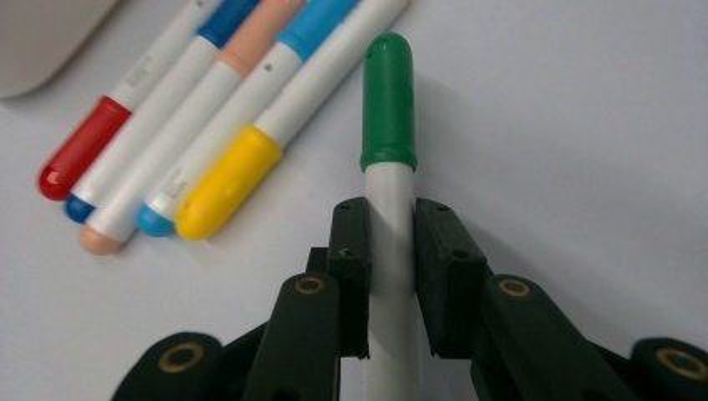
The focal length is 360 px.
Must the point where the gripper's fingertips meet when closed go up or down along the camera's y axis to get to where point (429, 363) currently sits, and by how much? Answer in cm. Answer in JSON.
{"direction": "down", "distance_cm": 3.8}

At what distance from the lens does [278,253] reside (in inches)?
5.23

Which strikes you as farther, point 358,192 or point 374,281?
point 358,192

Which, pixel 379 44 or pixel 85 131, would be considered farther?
pixel 85 131

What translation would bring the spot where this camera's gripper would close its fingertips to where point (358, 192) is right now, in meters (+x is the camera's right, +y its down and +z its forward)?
(-0.007, -0.012, 0.022)

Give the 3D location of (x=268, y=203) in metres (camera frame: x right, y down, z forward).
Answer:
(-0.033, 0.000, 0.139)

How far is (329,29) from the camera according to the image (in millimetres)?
144

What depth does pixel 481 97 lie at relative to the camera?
137 millimetres

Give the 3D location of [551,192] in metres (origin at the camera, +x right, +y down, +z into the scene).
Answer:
(0.068, -0.003, 0.123)

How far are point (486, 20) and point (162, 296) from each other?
0.167m

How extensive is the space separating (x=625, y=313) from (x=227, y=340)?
129mm

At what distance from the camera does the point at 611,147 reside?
12.4 centimetres

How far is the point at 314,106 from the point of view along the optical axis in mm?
138

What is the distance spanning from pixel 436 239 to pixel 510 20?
11.3cm

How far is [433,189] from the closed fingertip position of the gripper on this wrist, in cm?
3.0

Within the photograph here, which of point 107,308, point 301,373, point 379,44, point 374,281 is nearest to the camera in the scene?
point 301,373

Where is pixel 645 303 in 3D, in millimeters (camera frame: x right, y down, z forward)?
(89, 31, 110)

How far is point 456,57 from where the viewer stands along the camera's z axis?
0.143 metres

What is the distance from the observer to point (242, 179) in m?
0.130

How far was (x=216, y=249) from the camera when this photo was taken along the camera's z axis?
0.137 metres

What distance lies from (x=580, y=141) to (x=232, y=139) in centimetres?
12.5

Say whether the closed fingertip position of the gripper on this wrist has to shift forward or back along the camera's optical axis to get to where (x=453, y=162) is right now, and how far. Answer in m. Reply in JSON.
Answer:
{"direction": "forward", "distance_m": 0.020}

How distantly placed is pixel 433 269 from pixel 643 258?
0.267ft

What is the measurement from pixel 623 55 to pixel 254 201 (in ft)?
0.486

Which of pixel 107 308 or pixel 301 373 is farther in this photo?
pixel 107 308

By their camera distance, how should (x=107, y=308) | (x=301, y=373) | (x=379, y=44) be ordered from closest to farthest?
(x=301, y=373)
(x=379, y=44)
(x=107, y=308)

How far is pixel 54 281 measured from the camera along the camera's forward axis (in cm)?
14.4
